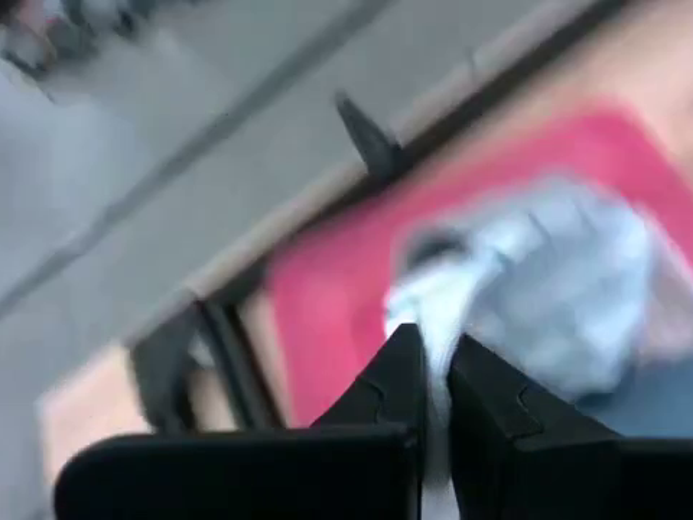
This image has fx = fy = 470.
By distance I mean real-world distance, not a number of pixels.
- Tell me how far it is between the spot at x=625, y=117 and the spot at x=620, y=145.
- 1.3 centimeters
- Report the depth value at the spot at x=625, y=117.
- 19.9 centimeters
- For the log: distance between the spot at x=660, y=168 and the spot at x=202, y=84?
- 241.6 centimeters
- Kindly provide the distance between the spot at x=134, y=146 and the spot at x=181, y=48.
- 59.3 centimeters
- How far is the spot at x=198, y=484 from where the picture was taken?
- 3.7 centimeters
